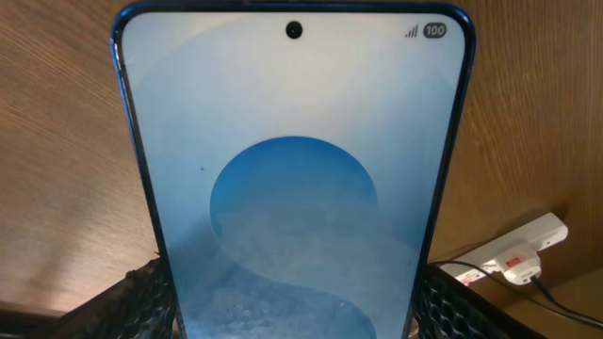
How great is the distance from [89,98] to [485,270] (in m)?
0.533

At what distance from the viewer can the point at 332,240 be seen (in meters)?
0.084

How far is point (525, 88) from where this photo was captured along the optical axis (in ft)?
0.862

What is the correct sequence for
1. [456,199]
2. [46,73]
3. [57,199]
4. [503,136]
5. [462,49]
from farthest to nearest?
[456,199] > [503,136] > [57,199] > [46,73] > [462,49]

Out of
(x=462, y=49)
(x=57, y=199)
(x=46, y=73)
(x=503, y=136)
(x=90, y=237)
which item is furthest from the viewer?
(x=503, y=136)

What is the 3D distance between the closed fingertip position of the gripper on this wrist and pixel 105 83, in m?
0.174

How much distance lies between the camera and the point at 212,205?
0.078m

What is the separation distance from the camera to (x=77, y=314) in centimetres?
6.1

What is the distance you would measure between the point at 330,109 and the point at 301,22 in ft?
0.062

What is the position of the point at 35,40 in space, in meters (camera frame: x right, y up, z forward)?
(-0.144, 0.070, 0.164)

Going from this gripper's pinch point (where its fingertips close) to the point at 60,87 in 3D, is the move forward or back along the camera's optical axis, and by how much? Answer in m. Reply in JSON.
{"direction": "forward", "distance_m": 0.087}

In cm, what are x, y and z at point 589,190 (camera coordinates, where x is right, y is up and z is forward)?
(39.7, -2.8, 41.8)

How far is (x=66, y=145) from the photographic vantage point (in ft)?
0.688

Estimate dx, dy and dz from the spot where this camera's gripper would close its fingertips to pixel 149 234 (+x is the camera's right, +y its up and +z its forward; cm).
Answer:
(-14.3, -2.6, 19.2)

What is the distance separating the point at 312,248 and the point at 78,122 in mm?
197

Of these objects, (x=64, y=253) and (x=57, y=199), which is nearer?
(x=57, y=199)

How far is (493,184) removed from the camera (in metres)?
0.355

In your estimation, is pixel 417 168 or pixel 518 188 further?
pixel 518 188

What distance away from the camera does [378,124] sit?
7.0cm

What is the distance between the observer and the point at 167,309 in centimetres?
8.6

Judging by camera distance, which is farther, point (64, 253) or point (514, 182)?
point (514, 182)

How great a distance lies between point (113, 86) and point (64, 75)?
0.025 metres

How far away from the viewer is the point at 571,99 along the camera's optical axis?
28.5 cm

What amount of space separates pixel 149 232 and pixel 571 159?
0.471 m

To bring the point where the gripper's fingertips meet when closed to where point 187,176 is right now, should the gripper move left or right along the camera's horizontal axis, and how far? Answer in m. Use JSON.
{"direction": "left", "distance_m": 0.027}

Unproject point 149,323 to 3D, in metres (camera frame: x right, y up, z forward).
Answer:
(-0.039, -0.039, 0.078)

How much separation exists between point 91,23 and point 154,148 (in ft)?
0.468
